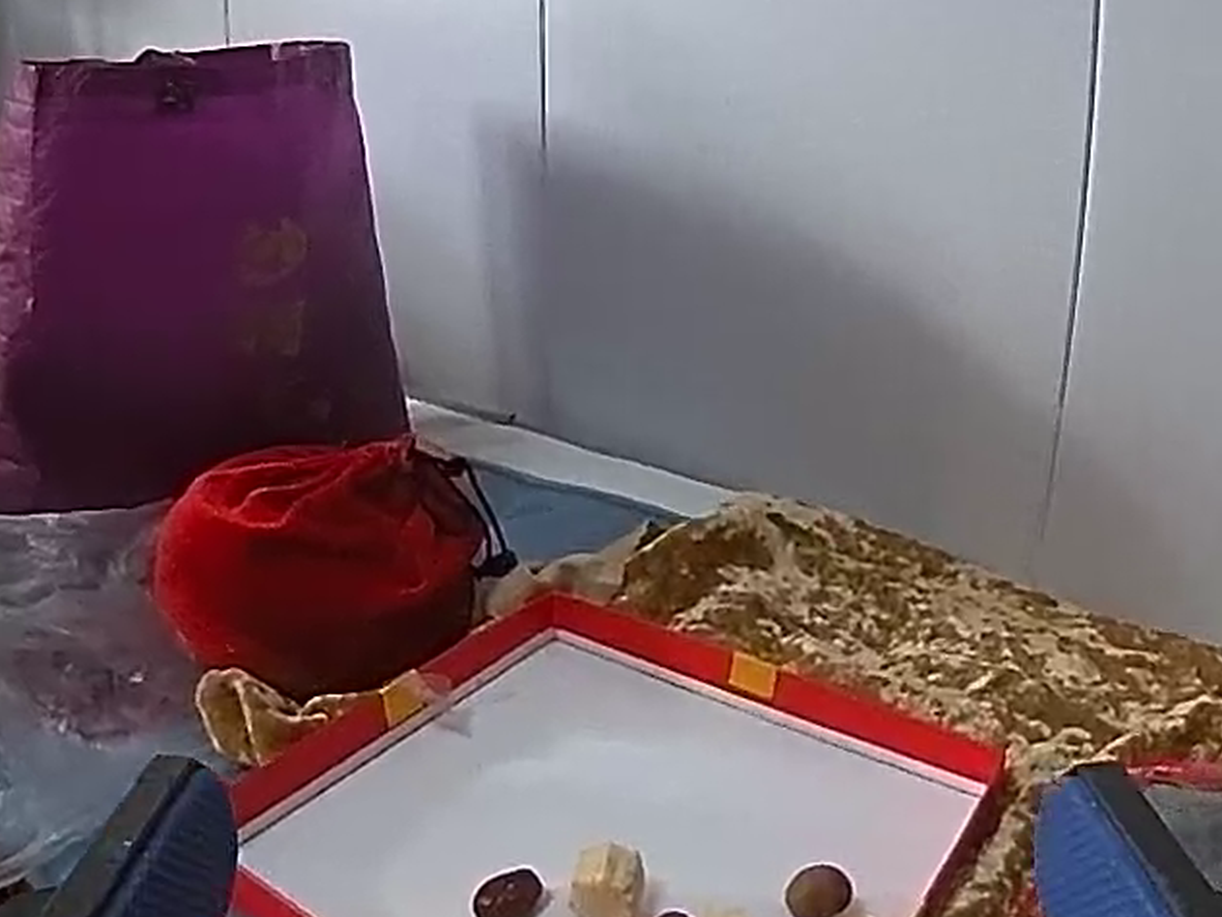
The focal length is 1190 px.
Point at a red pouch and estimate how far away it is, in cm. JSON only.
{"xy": [312, 573], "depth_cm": 57.1}
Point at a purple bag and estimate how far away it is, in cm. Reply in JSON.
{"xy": [184, 260], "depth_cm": 62.0}
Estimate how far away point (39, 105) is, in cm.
57.3
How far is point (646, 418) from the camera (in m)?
0.848
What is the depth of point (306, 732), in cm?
53.7
